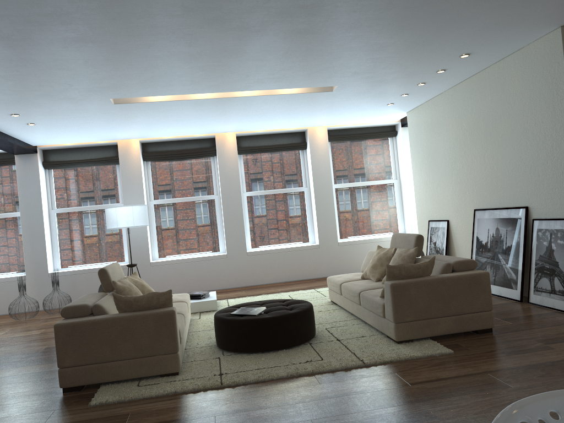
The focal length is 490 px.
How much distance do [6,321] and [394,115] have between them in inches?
304

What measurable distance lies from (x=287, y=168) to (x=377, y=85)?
3.57 metres

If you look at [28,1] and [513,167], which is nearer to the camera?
[28,1]

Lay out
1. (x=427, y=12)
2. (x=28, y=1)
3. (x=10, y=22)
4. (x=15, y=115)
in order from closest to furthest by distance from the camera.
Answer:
1. (x=28, y=1)
2. (x=10, y=22)
3. (x=427, y=12)
4. (x=15, y=115)

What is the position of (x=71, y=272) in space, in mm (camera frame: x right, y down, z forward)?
(-3904, 1138, 9051)

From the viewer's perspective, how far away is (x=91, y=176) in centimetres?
950

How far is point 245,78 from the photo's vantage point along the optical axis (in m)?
5.88

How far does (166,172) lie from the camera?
31.9 feet

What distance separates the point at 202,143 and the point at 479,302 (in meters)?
6.56

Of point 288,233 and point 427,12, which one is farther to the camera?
point 288,233

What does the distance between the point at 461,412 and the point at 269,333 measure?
2.05 meters

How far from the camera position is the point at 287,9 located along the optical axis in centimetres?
402

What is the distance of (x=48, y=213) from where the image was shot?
9.32 meters

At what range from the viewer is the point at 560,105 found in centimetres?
521

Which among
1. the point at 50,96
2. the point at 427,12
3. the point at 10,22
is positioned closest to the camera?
the point at 10,22

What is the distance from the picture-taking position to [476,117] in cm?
679

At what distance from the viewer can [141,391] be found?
12.7 ft

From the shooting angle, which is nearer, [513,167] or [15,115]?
[513,167]

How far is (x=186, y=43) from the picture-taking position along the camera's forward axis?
458 centimetres

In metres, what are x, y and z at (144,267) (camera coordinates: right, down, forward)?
(-2.60, 1.07, 9.25)

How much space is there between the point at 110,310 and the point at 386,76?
4.44 meters

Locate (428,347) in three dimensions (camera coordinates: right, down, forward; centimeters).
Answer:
(130, 121, 434)

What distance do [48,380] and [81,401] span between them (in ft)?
2.81
